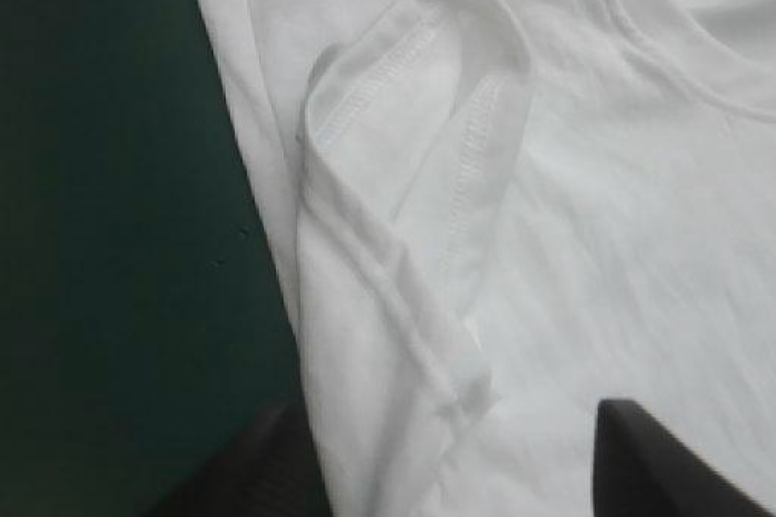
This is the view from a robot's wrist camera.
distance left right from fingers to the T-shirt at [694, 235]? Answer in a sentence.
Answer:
Measured left/right from the fingertips, the T-shirt at [694, 235] sits 4 in right.
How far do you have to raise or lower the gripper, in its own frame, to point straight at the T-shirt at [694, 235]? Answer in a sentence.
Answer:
For the arm to point straight at the T-shirt at [694, 235], its up/down shift in the end effector's frame is 1 in down.
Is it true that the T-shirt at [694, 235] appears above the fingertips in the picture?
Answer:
Yes.
